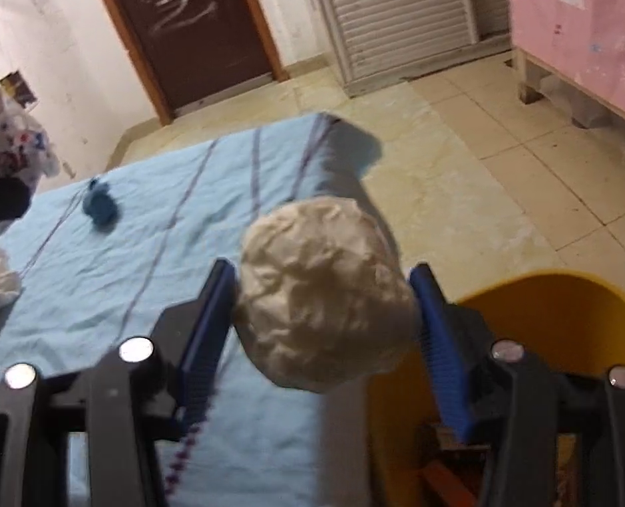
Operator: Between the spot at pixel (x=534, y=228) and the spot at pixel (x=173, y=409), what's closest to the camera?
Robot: The spot at pixel (x=173, y=409)
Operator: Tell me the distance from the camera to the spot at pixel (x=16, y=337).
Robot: 9.8 inches
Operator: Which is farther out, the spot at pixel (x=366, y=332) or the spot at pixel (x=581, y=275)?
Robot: The spot at pixel (x=581, y=275)
